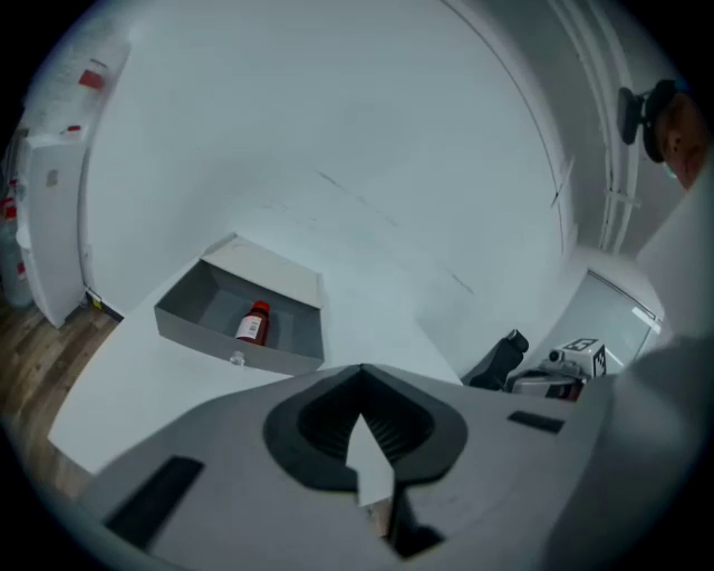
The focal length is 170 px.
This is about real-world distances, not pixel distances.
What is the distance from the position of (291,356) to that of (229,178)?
51.3 centimetres

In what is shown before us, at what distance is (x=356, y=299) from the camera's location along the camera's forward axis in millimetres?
619

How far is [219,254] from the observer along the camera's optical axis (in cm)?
23.9

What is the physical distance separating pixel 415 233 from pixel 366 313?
0.346 m

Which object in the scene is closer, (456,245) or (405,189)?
(405,189)

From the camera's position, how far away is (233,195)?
1.268ft

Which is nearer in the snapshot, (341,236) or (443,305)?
(341,236)

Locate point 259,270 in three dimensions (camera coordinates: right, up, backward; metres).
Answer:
(-0.184, 0.028, -0.283)

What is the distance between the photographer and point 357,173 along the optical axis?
449mm

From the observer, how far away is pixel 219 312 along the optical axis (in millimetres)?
226

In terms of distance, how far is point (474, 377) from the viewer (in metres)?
1.441

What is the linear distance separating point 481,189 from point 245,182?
0.863 meters

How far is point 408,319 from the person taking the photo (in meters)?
0.785

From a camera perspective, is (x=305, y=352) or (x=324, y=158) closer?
(x=305, y=352)

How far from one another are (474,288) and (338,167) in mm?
897

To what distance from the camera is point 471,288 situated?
2.728ft

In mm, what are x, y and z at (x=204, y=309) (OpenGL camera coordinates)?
(-245, -38, -210)

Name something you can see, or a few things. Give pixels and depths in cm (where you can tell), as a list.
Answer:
- bottle (253, 325): 20.4 cm
- box (189, 317)
